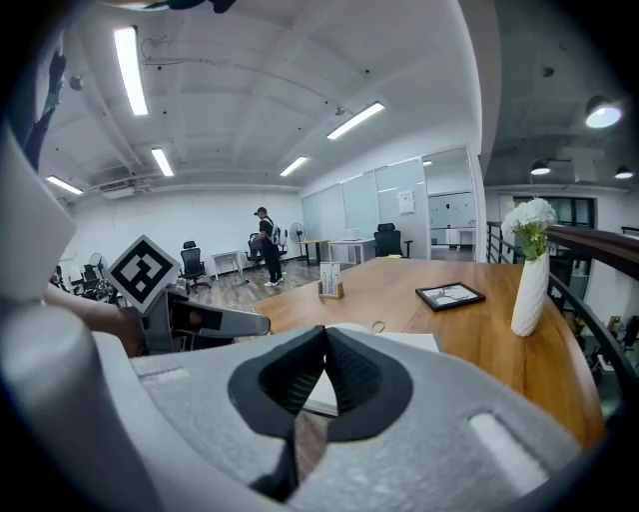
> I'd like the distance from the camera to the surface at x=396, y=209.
Roughly 10 ft.
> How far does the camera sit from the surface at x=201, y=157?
About 11 ft from the camera.
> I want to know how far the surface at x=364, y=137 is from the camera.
About 10 ft.
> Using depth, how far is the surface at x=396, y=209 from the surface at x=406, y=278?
Close to 10 ft.
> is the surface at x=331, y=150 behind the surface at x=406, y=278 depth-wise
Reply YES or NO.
YES
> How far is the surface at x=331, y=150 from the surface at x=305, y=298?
Close to 15 ft.
